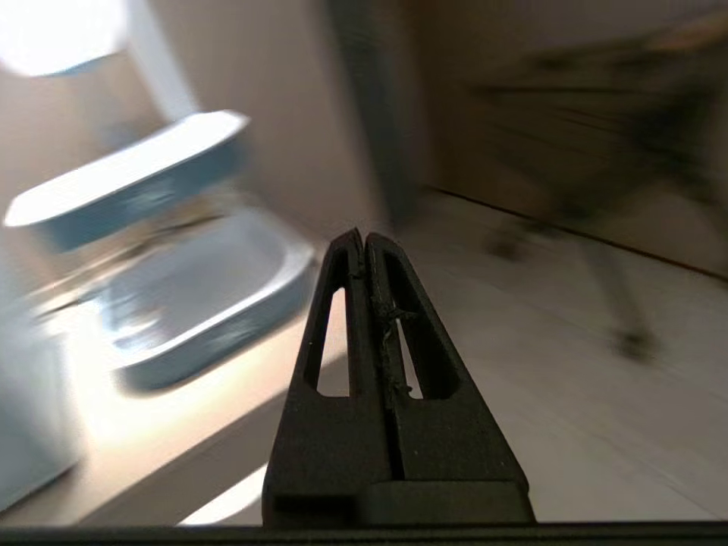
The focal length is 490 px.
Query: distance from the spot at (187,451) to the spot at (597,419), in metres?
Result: 1.33
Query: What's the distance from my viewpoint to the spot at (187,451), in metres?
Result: 0.56
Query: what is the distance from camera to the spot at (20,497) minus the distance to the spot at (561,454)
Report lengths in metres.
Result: -0.91
